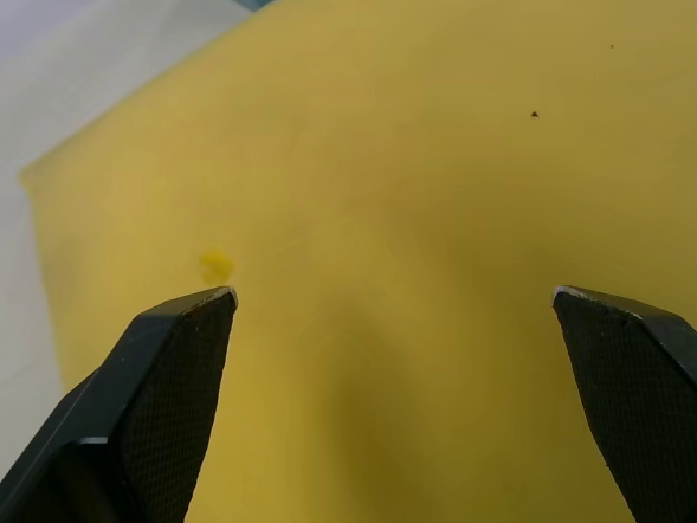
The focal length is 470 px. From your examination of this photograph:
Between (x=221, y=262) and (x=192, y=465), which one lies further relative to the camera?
(x=221, y=262)

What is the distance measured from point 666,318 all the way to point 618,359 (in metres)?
0.01

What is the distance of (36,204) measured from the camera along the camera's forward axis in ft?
0.93

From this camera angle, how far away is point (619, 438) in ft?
0.25

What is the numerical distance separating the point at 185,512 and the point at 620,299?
0.08 metres

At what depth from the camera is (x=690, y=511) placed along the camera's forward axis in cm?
6.1

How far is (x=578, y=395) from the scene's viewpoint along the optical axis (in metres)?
0.08

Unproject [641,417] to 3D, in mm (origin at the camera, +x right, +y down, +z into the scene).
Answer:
(46, 24, 71)

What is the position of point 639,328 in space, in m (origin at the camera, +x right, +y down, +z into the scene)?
(0.046, 0.010, 0.072)

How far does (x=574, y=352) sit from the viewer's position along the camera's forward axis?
0.306 ft

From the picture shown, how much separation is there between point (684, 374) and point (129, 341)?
0.08m

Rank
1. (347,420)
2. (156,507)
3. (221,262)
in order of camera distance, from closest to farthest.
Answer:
(156,507) → (347,420) → (221,262)

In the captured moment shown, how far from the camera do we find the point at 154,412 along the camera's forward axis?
6.3 centimetres

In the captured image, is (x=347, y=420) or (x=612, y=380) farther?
(x=347, y=420)

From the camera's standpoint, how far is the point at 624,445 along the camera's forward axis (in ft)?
0.25

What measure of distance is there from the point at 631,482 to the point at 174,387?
0.07m

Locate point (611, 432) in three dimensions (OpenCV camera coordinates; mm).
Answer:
(45, 30, 79)

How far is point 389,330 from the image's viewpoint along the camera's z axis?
0.446ft

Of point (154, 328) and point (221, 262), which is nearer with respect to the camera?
point (154, 328)

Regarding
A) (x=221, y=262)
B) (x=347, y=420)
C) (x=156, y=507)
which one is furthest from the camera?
(x=221, y=262)

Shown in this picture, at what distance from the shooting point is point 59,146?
316 mm
